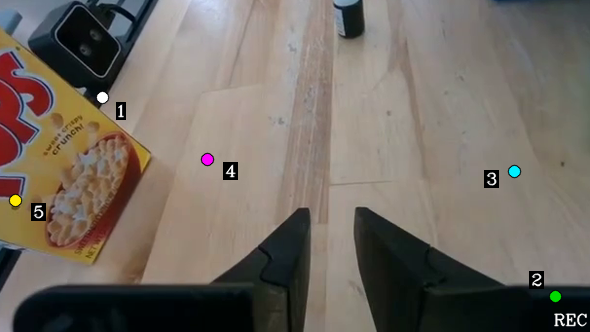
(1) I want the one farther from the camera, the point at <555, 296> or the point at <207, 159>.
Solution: Farther: the point at <207, 159>
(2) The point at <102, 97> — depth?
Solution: Close to 25.4 cm.
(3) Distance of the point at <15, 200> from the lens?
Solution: About 13.4 cm from the camera.
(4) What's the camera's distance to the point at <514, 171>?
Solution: Close to 13.7 cm.
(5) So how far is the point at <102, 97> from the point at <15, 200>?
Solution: Around 14.4 cm.
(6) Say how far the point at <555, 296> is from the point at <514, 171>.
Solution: Somewhere around 12.5 cm.
